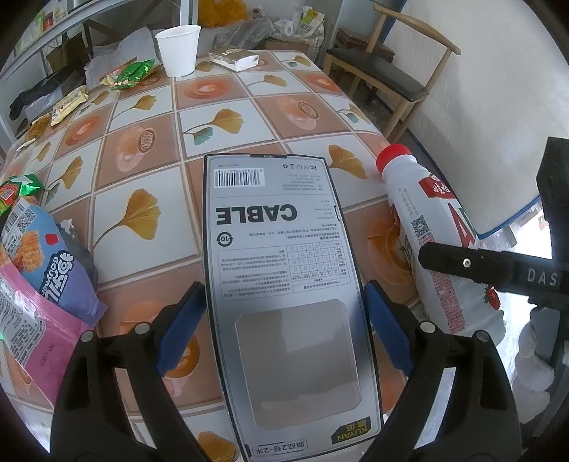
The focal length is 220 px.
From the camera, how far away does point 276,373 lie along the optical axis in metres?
0.09

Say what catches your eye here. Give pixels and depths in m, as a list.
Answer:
- round table (221,117): 0.221 m

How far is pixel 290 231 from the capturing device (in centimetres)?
11.5

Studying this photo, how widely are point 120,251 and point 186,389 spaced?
111 millimetres

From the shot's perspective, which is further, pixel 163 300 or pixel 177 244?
pixel 177 244

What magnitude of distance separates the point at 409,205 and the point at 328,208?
77mm

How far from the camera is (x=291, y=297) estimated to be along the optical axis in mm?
102

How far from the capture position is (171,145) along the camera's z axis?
19.0cm

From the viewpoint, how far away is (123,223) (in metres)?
0.14

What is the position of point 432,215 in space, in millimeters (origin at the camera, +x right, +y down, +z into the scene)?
(108, -8, 135)

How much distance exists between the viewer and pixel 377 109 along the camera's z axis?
4.157ft

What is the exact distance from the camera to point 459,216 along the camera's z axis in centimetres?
12.7

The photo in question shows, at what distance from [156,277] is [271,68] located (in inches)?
14.85

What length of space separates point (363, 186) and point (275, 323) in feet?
0.52

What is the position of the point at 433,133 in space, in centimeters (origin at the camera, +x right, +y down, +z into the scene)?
(89.5, -56.5, 102.0)

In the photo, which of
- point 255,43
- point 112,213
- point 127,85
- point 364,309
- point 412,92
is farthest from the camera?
point 255,43

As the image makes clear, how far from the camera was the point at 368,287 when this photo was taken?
0.11m

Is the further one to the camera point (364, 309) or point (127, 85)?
point (127, 85)
